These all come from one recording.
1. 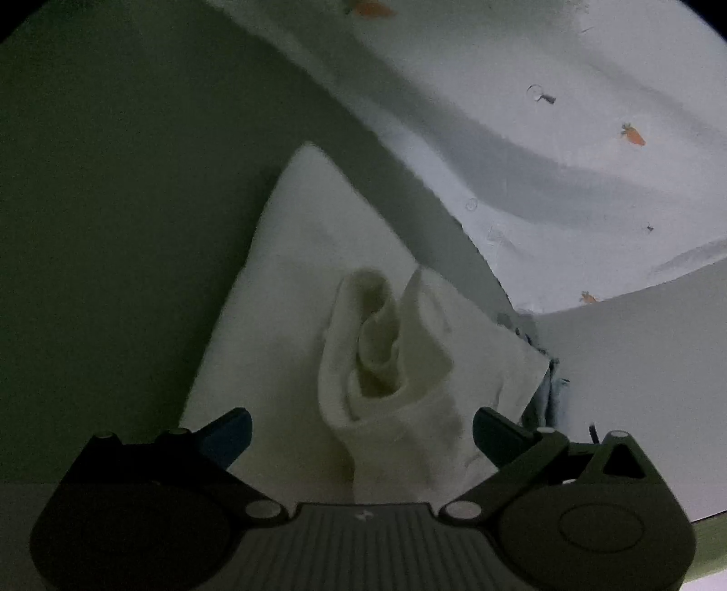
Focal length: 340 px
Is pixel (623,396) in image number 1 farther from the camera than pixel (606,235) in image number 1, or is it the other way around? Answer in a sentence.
I'd go with pixel (623,396) in image number 1.
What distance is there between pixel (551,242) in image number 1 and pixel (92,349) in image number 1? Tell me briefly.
About 29.8 inches apart.
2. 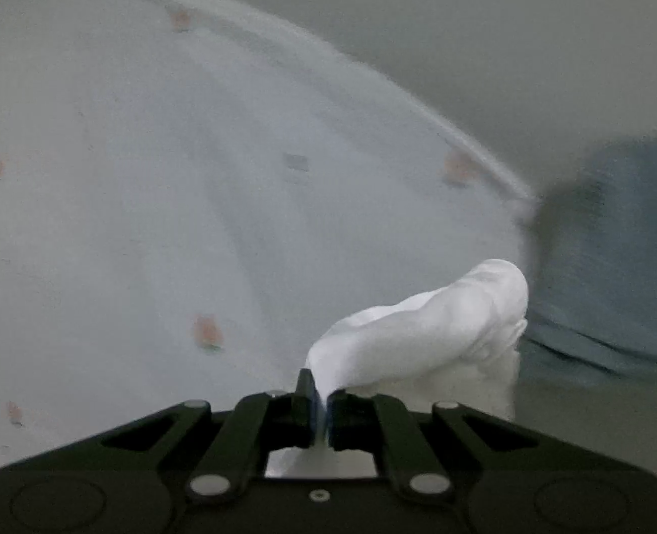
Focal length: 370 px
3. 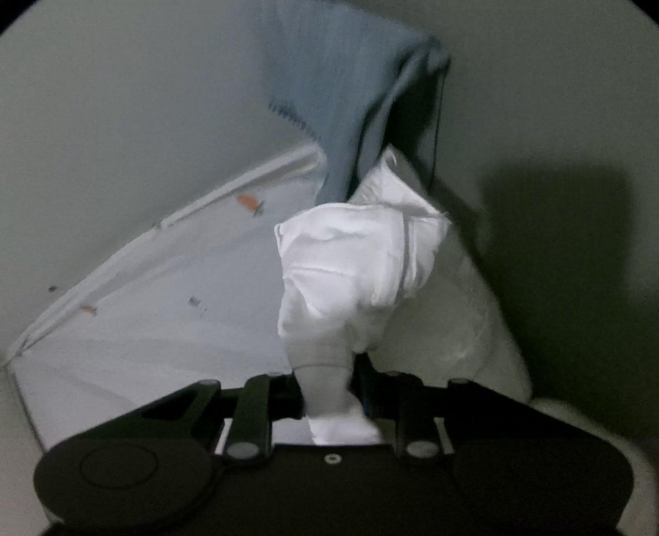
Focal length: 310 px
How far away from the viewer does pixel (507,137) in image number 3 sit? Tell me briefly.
4.7 inches or so.
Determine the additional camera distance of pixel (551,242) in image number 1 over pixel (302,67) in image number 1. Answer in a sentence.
Pixel (551,242) in image number 1 is farther by 11.1 inches.
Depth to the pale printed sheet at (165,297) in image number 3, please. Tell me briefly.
Somewhere near 23.1 inches.
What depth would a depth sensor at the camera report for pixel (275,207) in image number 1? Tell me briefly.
Estimated at 9.6 inches.
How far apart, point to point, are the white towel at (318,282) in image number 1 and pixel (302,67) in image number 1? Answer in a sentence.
That's roughly 12.7 inches.
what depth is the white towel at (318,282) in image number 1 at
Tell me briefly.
10.1 inches from the camera.
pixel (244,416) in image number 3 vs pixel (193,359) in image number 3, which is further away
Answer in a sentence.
That's pixel (193,359) in image number 3.
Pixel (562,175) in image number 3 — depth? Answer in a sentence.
It's roughly 3.7 inches from the lens.
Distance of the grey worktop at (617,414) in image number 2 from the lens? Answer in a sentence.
It's 10.7 inches away.
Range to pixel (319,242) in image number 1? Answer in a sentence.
Its depth is about 10.6 inches.
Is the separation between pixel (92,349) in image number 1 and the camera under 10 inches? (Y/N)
Y
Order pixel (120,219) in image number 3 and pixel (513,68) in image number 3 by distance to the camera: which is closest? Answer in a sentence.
That would be pixel (513,68) in image number 3.
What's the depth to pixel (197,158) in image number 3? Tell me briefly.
Depth: 21.8 inches.
